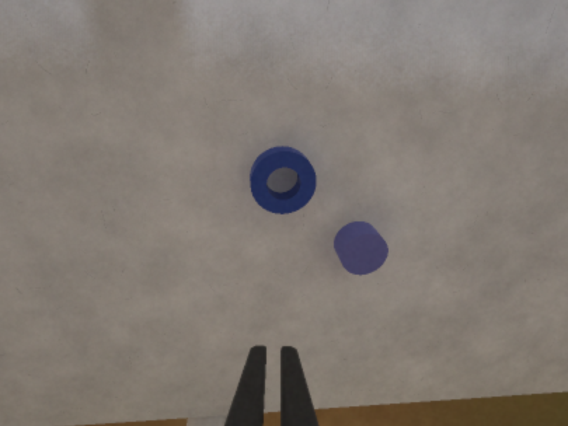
<question>Judge whether the cylinder located at 361,248 lies more than 20 cm away from the camera. Return a boolean.</question>
<answer>true</answer>
<question>Depth order question: does point 218,88 come after point 6,259 going away from the camera? Return a boolean.</question>
<answer>false</answer>
<question>Check which of point 30,94 and point 58,209 is farther from the camera.</question>
<answer>My answer is point 58,209.</answer>
<question>Give the depth of point 303,244 relative to the camera. Use cm. No need to be exact.</question>
<answer>Its depth is about 35 cm.</answer>
<question>Can you tell how far point 41,283 is from the camera in cm? No need to be exact.</question>
<answer>It's about 33 cm away.</answer>
<question>Find the distance between point 255,133 and the camera. Use cm. No need to be exact.</question>
<answer>Approximately 29 cm.</answer>
<question>How far does the cylinder located at 361,248 sit from point 6,259 in cm? No need to be exact.</question>
<answer>That's roughly 36 cm.</answer>
<question>How much is the distance from point 303,244 to point 255,133 in cm? No need to be exact.</question>
<answer>Around 13 cm.</answer>
